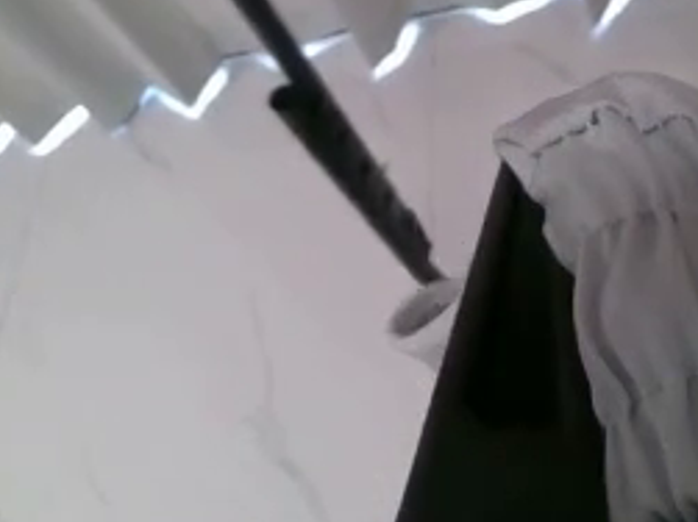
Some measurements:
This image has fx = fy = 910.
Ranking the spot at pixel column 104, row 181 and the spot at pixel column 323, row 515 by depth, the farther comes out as the spot at pixel column 104, row 181.
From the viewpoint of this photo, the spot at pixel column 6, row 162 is 6.1 feet away.
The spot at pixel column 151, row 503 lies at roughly 4.6 feet from the camera.
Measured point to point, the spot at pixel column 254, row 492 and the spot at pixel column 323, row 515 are 0.4 feet apart.
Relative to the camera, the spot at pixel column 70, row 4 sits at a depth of 5.1 feet.
